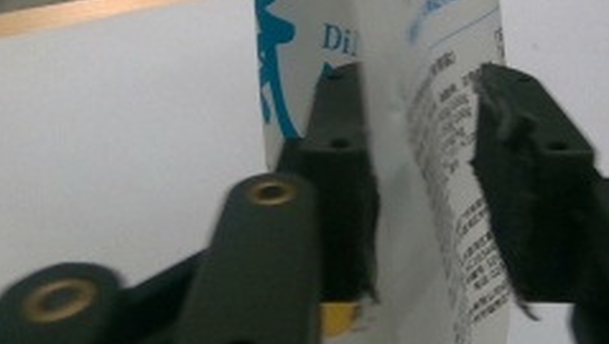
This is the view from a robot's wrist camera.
Tell me how far it is between the spot at <398, 57> and the pouch at <421, 113>. No need to be exact.
Answer:
About 1cm, straight-line.
The spot at <82, 202> closer than the pouch at <421, 113>? True or false?
Answer:
False.
What's the distance to the spot at <317, 62> from the camera position? No need to be exact.
Answer:
12cm.
Compute the norm of the vector from the spot at <192, 98> to the spot at <317, 62>. No need to be exact.
Answer:
It comes to 16cm.
